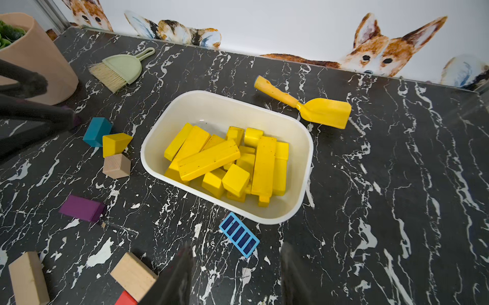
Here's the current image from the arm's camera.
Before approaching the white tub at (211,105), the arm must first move 50 millimeters to the left and 21 millimeters up.
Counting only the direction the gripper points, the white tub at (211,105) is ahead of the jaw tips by 262 millimeters.
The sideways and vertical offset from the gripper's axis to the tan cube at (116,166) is 202 millimeters to the left and 55 millimeters down.
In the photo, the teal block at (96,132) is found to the left of the gripper.
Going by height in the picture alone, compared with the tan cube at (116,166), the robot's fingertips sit lower.
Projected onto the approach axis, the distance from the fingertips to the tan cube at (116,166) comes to 182 millimeters.
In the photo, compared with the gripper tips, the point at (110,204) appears higher.
